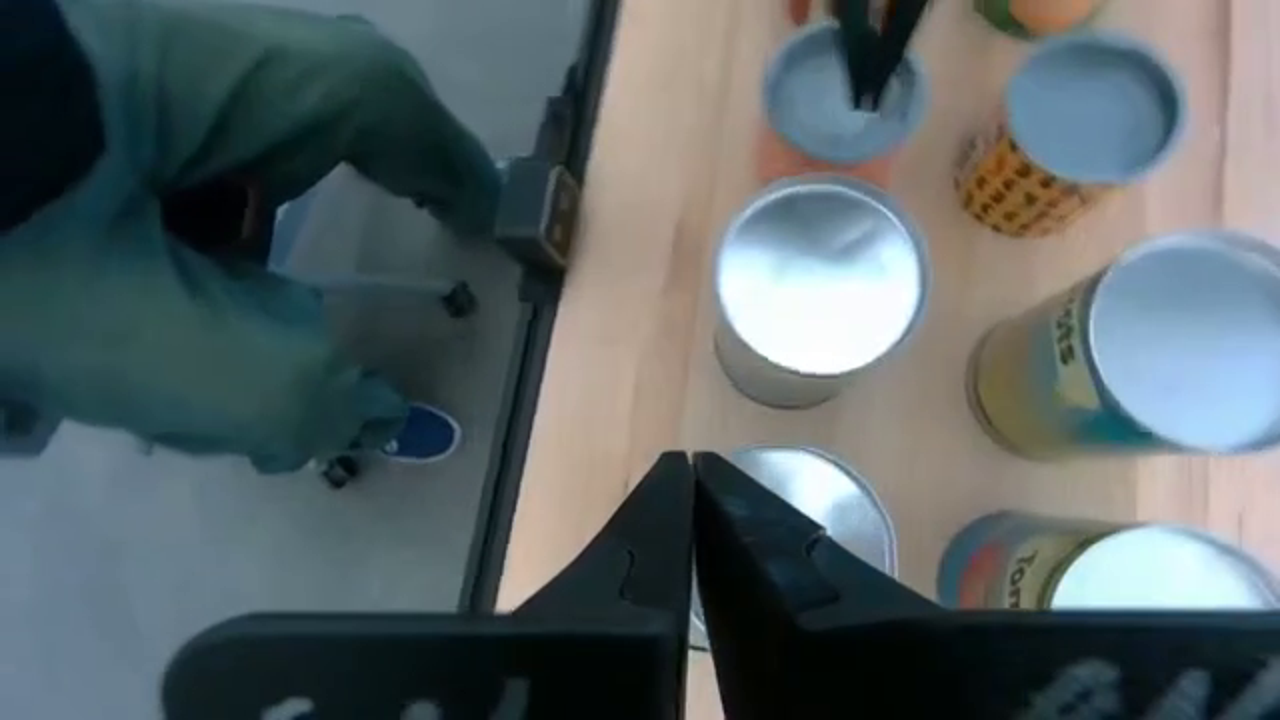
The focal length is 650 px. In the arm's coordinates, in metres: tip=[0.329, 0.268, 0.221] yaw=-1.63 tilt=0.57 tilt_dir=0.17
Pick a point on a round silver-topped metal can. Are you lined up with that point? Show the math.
Round silver-topped metal can: at (825, 257)
Going straight down, the gripper lands at: (721, 488)
Gap right in the image ≈ 0.037 m
Gap up in the image ≈ 0.073 m
Image right, in the arm's axes = (cos(yaw), sin(yaw)) = (cos(-1.63), sin(-1.63)) = (-0.059, -0.998)
Image up, in the arm's axes = (-sin(yaw), cos(yaw)) = (0.998, -0.059)
Move = gap right * image right + gap up * image up = 0.037 * (-0.059, -0.998) + 0.073 * (0.998, -0.059) = (0.071, -0.041) m
Target = tip + move = (0.329, 0.268) + (0.071, -0.041) = (0.400, 0.227) m
Distance to move = sqrt(0.071^2 + (-0.041)^2) = 0.082 m
Lined up (within 0.02 m)? 0.082 >= 0.02, so no
